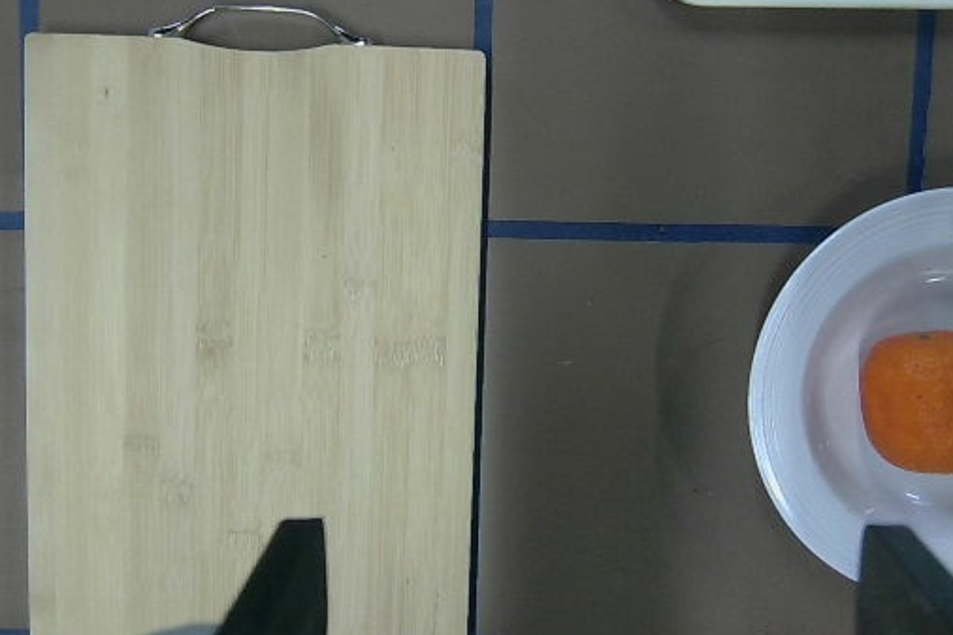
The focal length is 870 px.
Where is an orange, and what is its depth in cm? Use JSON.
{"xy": [935, 387], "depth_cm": 43.4}
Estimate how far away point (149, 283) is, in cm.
46.8
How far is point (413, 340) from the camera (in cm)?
47.6
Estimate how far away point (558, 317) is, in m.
0.483
